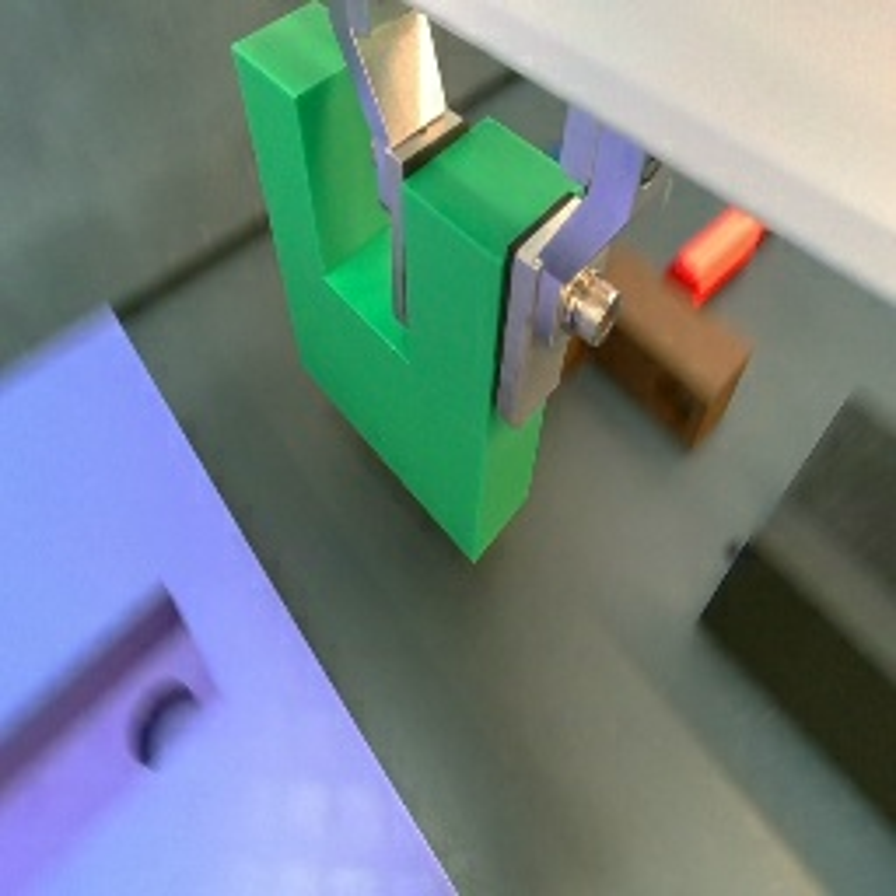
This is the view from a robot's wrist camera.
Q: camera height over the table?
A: 7.7 inches
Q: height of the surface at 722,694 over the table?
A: 0.0 inches
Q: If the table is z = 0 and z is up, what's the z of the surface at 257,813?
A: 2.1 inches
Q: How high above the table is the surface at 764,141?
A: 6.4 inches
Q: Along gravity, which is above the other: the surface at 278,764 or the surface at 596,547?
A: The surface at 278,764
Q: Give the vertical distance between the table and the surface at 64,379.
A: 2.1 inches
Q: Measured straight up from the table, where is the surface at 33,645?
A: 2.1 inches
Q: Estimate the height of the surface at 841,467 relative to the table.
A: 0.9 inches
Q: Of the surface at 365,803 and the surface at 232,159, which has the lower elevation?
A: The surface at 232,159
